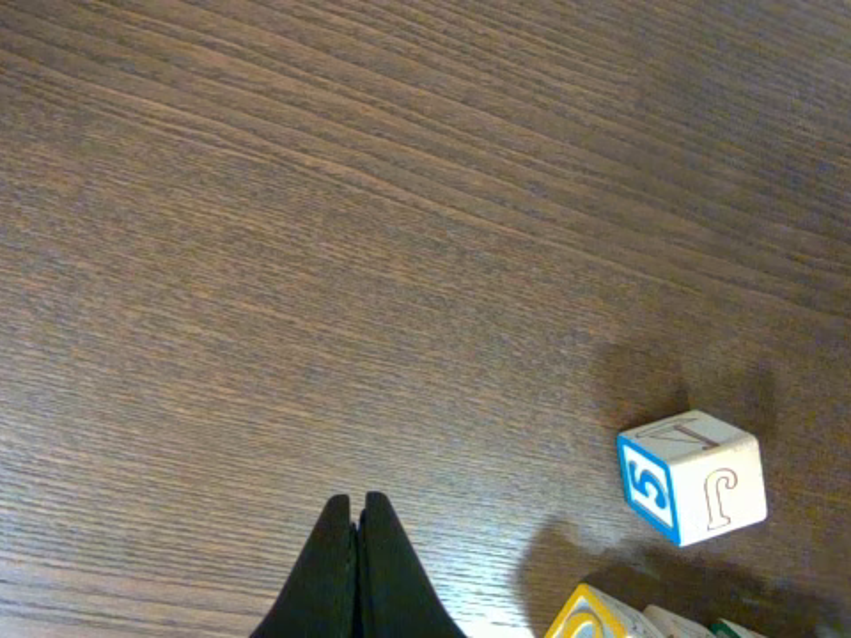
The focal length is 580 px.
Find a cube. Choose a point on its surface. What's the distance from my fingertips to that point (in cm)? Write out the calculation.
Where the fingertips would meet: pixel (357, 523), depth ≈ 9.5 cm
Cube: pixel (687, 454), depth ≈ 17.9 cm
Ahead = object depth - fingertip depth = 17.9 - 9.5 = 8.4 cm
Right of the fingertips ≈ 10.2 cm
Down from the fingertips ≈ 0.8 cm
Straight-line distance = √(ahead² + right² + down²) = √(8.4² + 10.2² + 0.8²) = 13.2 cm
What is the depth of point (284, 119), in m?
0.176
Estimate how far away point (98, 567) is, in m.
0.189
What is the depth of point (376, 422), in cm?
19.4
